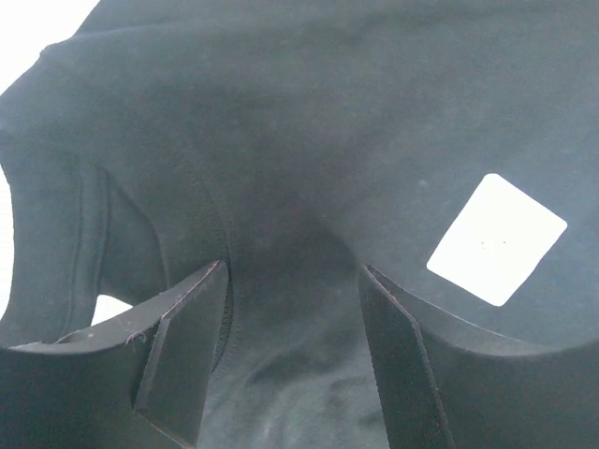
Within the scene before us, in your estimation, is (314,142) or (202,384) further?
(314,142)

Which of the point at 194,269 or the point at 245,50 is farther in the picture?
the point at 194,269

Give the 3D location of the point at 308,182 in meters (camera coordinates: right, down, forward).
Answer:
(0.006, -0.017, 0.139)

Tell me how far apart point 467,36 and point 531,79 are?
0.031 metres

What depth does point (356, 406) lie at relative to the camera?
17.7 centimetres

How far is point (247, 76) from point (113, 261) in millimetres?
88

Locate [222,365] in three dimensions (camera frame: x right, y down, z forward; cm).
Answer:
(-3.1, 6.1, 16.2)

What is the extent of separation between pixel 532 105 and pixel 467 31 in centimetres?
3.9

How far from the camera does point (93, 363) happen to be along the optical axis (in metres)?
0.062

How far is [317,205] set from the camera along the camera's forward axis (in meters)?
0.142

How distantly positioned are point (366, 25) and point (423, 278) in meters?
0.104

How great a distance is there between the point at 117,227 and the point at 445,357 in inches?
4.86

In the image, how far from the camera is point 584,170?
15.1 cm

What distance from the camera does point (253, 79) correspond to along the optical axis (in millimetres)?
127

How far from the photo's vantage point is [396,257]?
155 mm

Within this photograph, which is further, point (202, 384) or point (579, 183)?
point (579, 183)

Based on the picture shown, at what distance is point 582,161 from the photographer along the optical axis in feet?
0.492

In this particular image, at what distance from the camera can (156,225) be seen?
0.142 m

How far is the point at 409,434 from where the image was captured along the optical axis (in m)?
0.088

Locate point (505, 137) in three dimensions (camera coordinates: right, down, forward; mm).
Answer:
(84, -35, 143)

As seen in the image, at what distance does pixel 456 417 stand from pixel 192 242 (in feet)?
0.352
